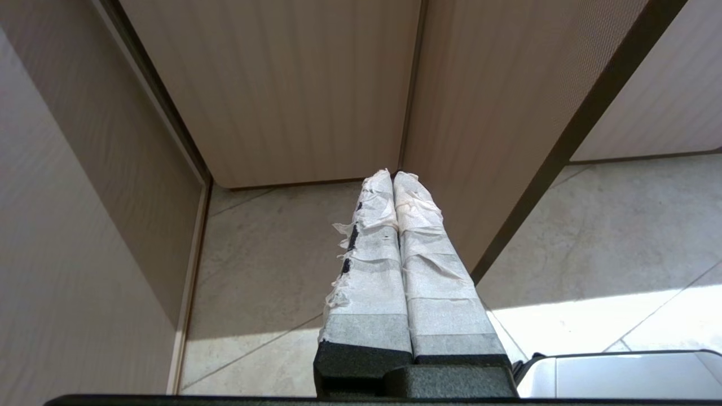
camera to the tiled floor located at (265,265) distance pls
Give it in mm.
800 millimeters
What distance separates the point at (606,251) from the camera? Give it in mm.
827 millimeters
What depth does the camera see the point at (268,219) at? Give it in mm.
864 millimeters
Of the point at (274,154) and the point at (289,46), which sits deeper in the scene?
The point at (274,154)
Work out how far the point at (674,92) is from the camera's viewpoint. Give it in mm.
745 millimeters
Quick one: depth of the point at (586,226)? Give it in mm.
863 millimeters
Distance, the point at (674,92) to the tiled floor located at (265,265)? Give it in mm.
925 millimeters
